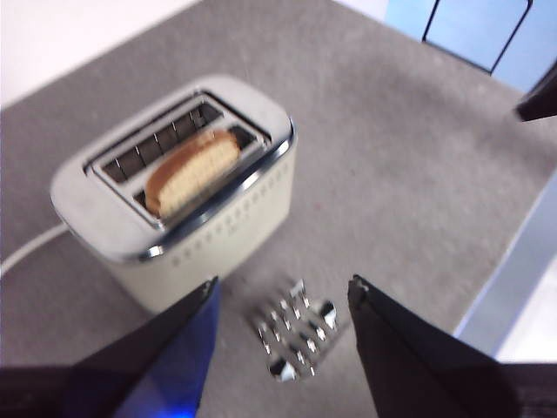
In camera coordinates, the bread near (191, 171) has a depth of 14.3 in.
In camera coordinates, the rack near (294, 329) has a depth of 19.9 in.
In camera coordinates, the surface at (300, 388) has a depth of 18.6 in.
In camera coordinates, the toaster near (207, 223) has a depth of 15.2 in.
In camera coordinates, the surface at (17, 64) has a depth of 26.4 in.
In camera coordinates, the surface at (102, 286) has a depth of 20.9 in.
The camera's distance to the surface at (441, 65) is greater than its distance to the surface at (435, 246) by 8.7 in.
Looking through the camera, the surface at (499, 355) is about 19.6 in away.
